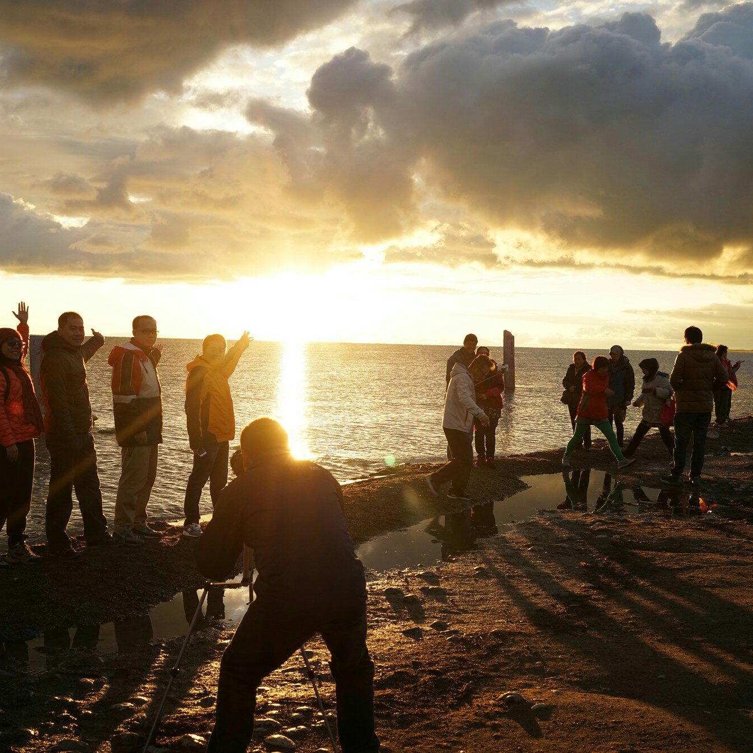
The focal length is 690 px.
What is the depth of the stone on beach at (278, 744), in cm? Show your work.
Opposite edges: (264, 741), (296, 745)
Physical span ≈ 18.6 cm
Apparent span = sqrt((296 - 264)^2 + (745 - 741)^2) = 32 px
Depth = focal length * physical span / apparent span = 690 * 18.6 / 32 = 401.1 cm
